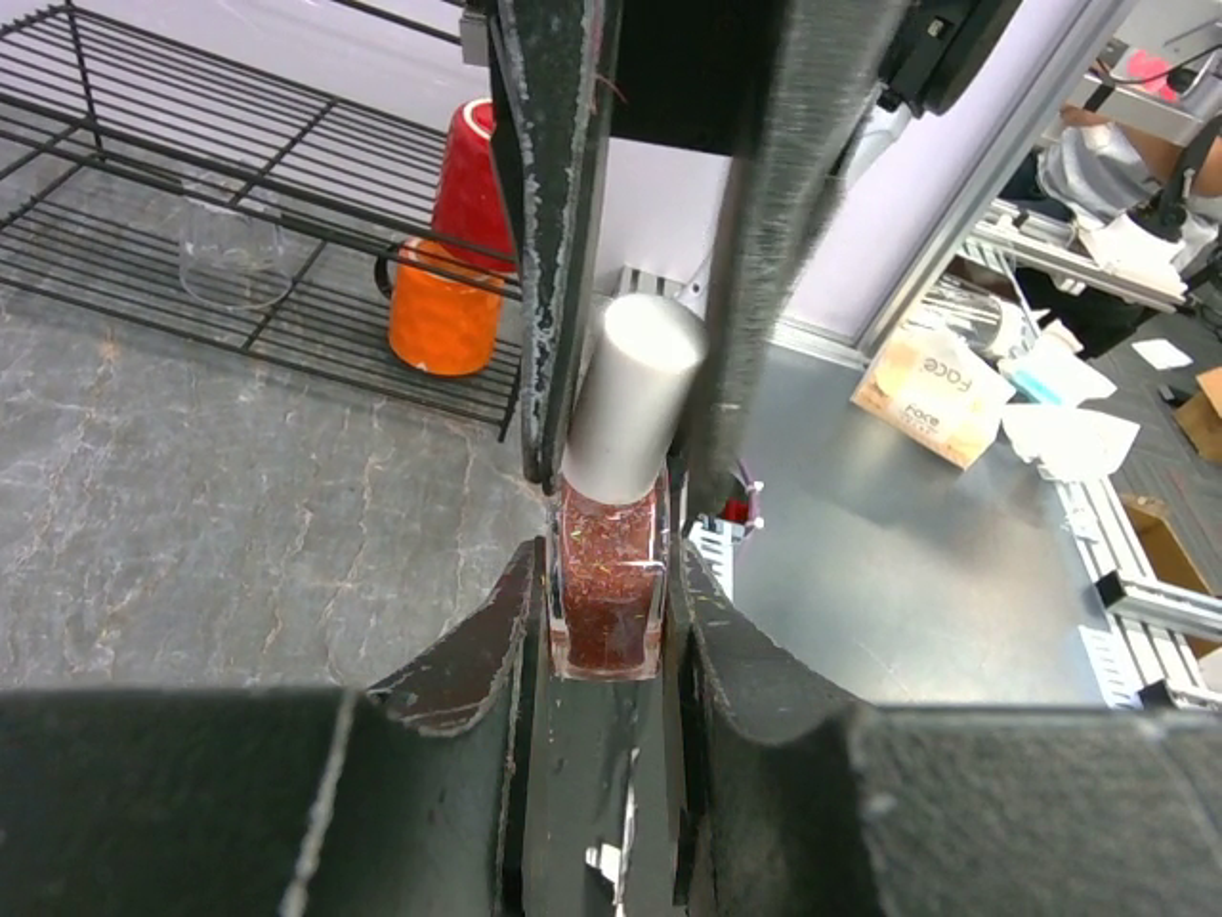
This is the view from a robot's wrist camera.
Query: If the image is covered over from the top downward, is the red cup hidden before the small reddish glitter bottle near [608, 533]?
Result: Yes.
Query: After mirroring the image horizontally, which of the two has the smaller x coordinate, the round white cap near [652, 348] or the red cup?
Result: The round white cap.
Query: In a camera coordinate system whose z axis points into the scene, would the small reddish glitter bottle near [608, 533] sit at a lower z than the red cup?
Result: Yes.
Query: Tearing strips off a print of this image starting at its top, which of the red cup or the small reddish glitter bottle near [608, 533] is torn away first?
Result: The red cup.
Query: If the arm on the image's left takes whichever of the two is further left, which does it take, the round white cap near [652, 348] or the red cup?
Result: The red cup.
